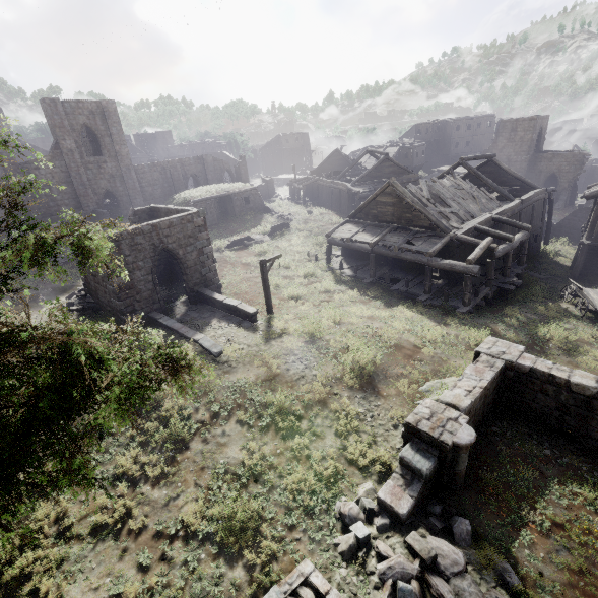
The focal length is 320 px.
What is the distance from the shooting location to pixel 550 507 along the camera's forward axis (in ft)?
29.6

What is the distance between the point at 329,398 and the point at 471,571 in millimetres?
6273

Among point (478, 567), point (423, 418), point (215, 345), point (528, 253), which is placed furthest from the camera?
point (528, 253)

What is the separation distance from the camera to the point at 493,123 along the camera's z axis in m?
57.7

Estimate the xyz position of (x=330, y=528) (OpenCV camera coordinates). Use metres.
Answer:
(0.79, 5.84, 8.40)

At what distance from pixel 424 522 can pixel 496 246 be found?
15.8m

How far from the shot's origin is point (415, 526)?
8249 mm

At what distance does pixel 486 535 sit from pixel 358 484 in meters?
3.30

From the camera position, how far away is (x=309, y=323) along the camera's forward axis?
635 inches

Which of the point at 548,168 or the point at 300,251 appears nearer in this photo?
the point at 300,251

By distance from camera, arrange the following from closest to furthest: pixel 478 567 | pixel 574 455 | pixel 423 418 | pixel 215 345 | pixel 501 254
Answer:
pixel 478 567
pixel 423 418
pixel 574 455
pixel 215 345
pixel 501 254

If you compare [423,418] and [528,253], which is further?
[528,253]

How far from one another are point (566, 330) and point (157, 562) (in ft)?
65.6

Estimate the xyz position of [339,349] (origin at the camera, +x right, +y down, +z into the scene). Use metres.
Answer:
(1.83, 2.29, 14.84)

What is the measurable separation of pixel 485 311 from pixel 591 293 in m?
6.66

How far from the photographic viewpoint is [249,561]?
7.76 m

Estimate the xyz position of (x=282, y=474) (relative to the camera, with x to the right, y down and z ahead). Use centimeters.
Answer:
(-50, 528, 988)

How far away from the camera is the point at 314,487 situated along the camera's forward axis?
30.6 ft

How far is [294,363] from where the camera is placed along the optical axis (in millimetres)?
13997

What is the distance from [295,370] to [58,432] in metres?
9.57

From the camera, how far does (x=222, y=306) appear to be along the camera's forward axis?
60.2ft

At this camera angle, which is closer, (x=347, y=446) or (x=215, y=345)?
(x=347, y=446)

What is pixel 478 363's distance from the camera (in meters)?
11.5
